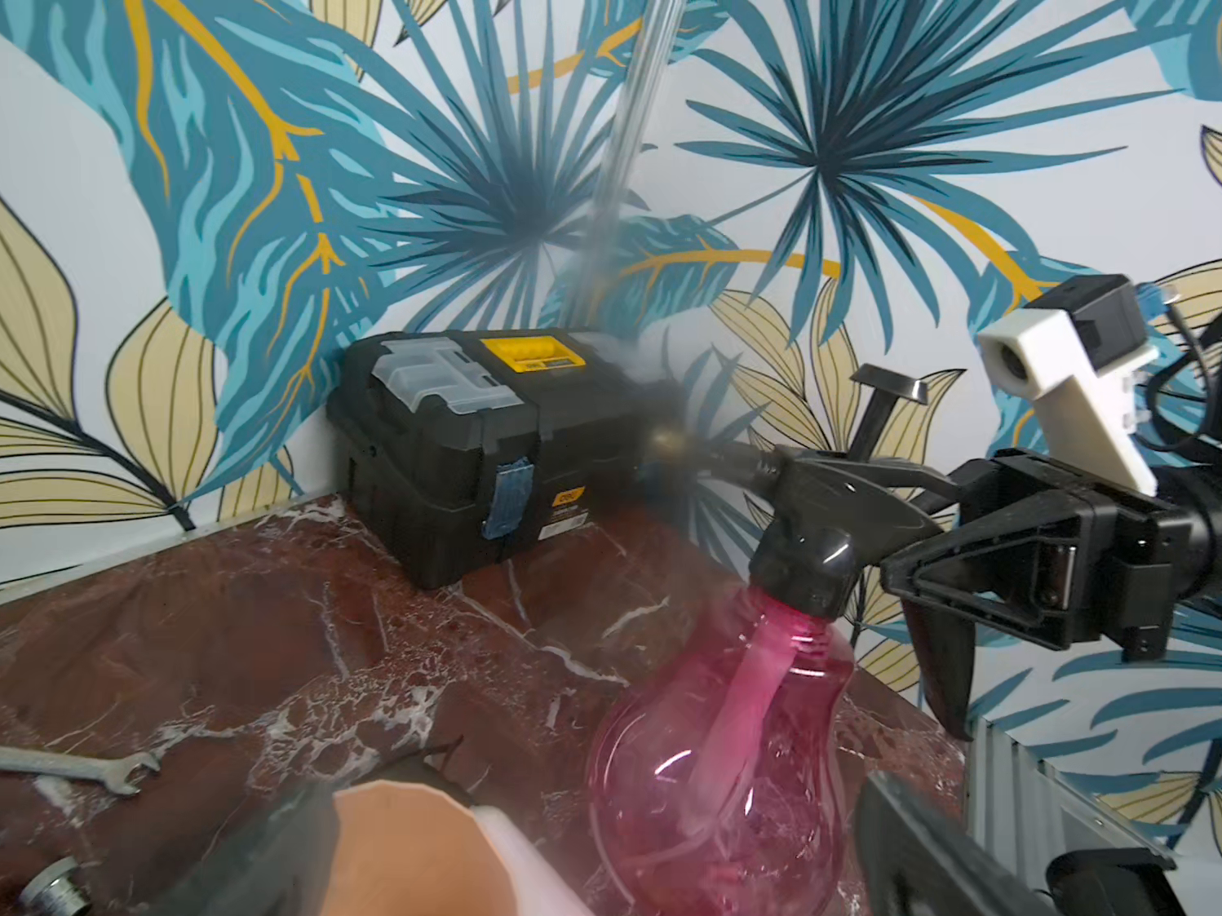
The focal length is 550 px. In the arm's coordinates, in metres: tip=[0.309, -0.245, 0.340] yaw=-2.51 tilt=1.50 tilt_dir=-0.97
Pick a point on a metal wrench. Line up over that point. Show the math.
Metal wrench: at (112, 769)
Going straight down, the gripper lands: below the image
Offset right in the image ~ -0.216 m
Offset up in the image ~ 0.159 m
Image right, in the arm's axes = (cos(yaw), sin(yaw)) = (cos(-2.51), sin(-2.51)) = (-0.807, -0.590)
Image up, in the arm's axes = (-sin(yaw), cos(yaw)) = (0.590, -0.807)
Move = offset right * image right + offset up * image up = -0.216 * (-0.807, -0.590) + 0.159 * (0.590, -0.807) = (0.268, -0.001) m
Target = tip + move = (0.309, -0.245) + (0.268, -0.001) = (0.577, -0.246) m
Distance to move = sqrt(0.268**2 + (-0.001)**2) = 0.268 m
Lined up already (within 0.02 m)? 0.268 >= 0.02, so no
